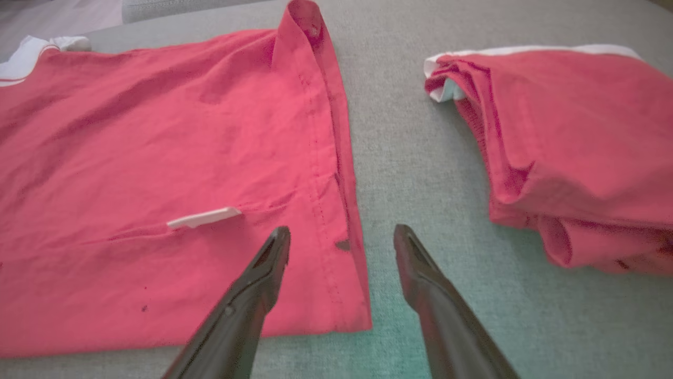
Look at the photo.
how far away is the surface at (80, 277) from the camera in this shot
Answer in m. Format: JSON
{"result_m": 0.141}

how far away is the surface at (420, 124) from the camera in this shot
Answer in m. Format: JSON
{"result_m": 0.178}

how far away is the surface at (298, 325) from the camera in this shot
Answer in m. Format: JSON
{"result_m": 0.124}

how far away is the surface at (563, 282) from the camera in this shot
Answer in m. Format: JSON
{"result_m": 0.126}

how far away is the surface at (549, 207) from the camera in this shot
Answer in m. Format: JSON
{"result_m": 0.099}

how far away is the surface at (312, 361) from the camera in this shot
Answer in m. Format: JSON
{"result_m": 0.122}

